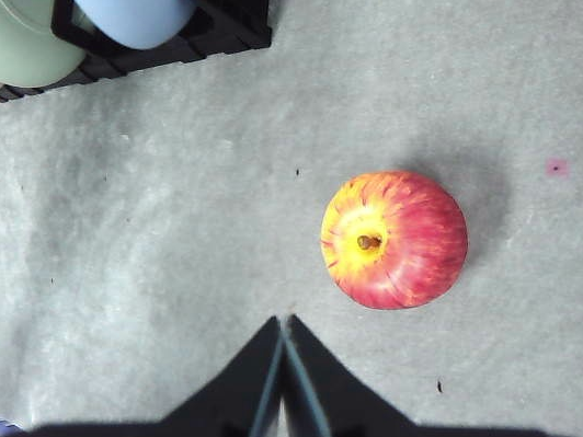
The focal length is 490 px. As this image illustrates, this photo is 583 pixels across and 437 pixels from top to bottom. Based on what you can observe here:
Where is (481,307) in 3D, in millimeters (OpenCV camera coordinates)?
(104, 49, 272)

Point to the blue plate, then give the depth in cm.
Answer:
[129, 4], 29.2 cm

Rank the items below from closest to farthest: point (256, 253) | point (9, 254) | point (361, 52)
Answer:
point (361, 52) → point (256, 253) → point (9, 254)

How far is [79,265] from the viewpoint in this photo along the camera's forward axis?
0.477 m

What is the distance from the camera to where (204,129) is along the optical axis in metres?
0.406

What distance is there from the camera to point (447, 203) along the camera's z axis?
0.797 ft

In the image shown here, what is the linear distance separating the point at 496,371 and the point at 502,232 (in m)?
0.075

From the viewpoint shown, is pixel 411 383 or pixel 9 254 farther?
pixel 9 254

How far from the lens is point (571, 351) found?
246 mm

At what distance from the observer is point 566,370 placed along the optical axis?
9.71 inches

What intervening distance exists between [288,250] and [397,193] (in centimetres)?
12.5

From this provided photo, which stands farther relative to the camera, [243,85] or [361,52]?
[243,85]

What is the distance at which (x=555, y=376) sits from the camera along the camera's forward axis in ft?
0.816

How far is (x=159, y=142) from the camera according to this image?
0.434 m

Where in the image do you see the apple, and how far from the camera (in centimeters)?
(395, 240), 23.5 centimeters

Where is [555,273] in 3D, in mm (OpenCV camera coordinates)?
(135, 28, 255)

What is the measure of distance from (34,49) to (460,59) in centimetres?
32.5

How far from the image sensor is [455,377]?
0.902 feet

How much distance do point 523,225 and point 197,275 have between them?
0.781ft
